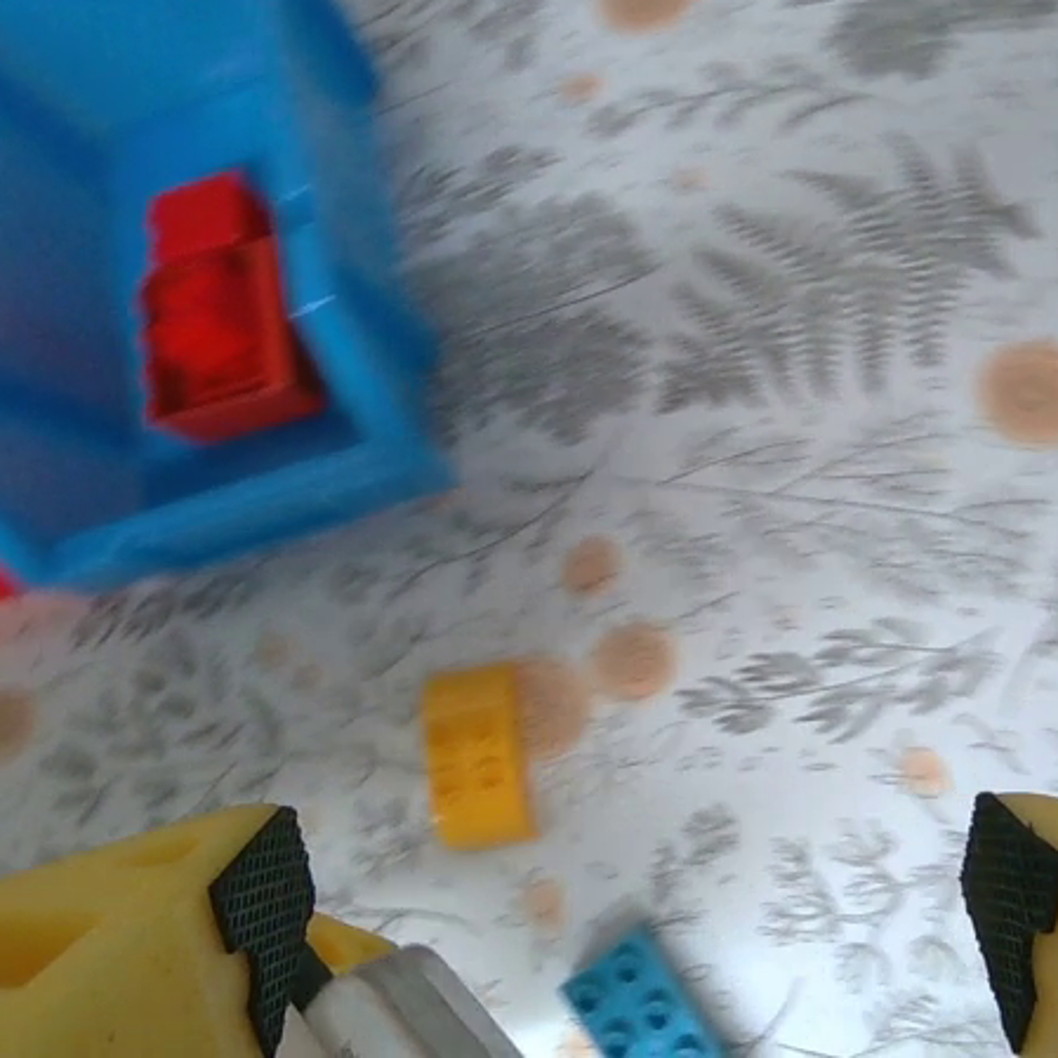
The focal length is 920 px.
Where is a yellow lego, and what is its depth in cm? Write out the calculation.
Location: (477, 752)
Edges: (470, 668), (484, 849)
Span in pixels = √((484 - 470)² + (849 - 668)²) = 182 px
Physical span ≈ 6.3 cm
Depth = focal length × physical span / span in pixels = 920 × 6.3 / 182 = 31.8 cm
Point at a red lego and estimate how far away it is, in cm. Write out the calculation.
Location: (222, 316)
Edges: (169, 191), (243, 434)
Span in pixels = √((243 - 169)² + (434 - 191)²) = 254 px
Physical span ≈ 10.5 cm
Depth = focal length × physical span / span in pixels = 920 × 10.5 / 254 = 38.0 cm
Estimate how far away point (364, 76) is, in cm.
39.6
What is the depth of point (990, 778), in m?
0.307
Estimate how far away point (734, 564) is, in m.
0.337
